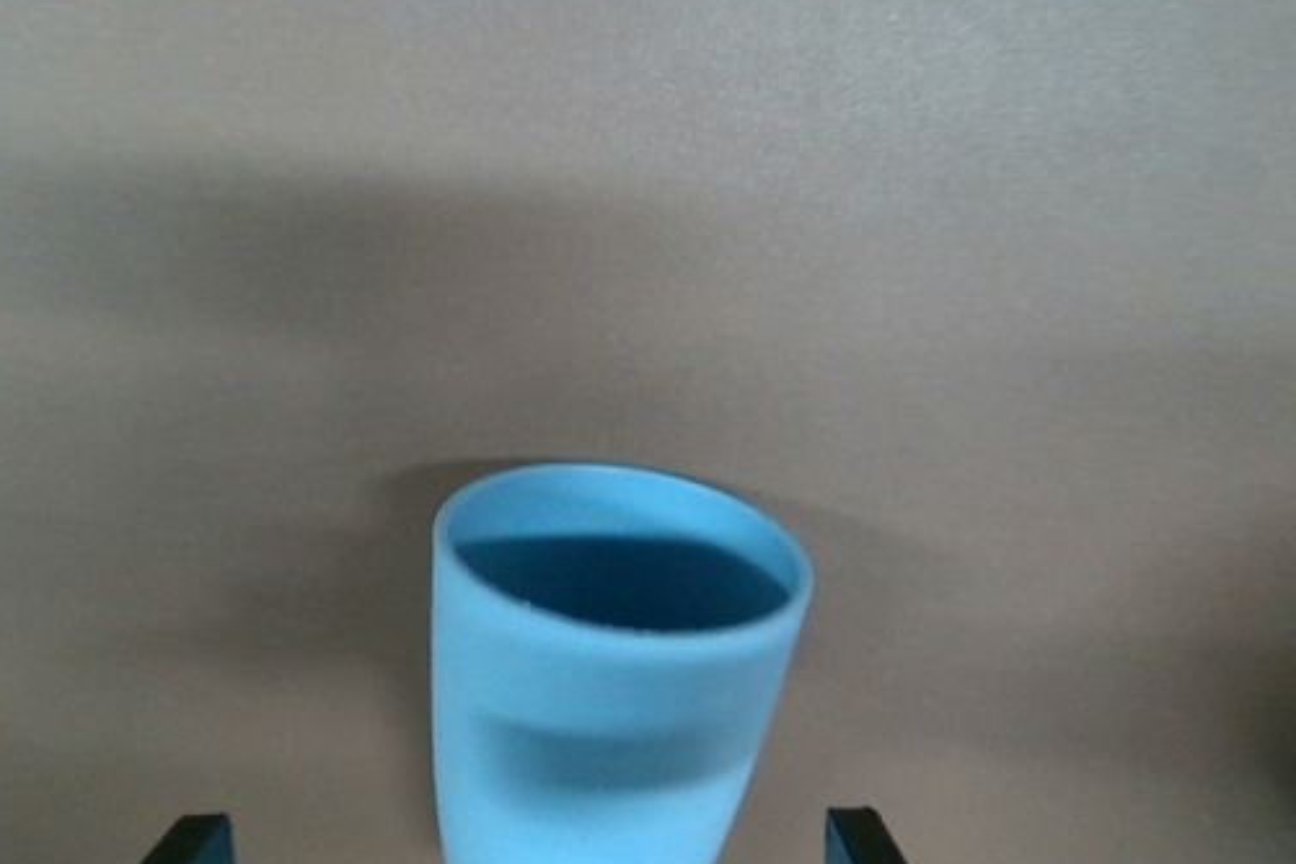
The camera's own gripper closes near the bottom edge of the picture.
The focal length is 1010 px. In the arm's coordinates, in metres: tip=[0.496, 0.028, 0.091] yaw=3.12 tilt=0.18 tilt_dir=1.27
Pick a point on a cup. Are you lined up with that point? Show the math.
Cup: pixel (606, 748)
Where the gripper would land: (550, 724)
Error right in the image ≈ 0.011 m
Error up in the image ≈ -0.006 m
Image right, in the arm's axes = (cos(yaw), sin(yaw)) = (cos(3.12), sin(3.12)) = (-1.000, 0.022)
Image up, in the arm's axes = (-sin(yaw), cos(yaw)) = (-0.022, -1.000)
Move = error right * image right + error up * image up = 0.011 * (-1.000, 0.022) + (-0.006) * (-0.022, -1.000) = (-0.011, 0.006) m
Goal = tip + move = (0.496, 0.028) + (-0.011, 0.006) = (0.485, 0.034) m
Distance to move = sqrt((-0.011)^2 + 0.006^2) = 0.013 m
Lined up (within 0.02 m)? 0.013 < 0.02, so yes
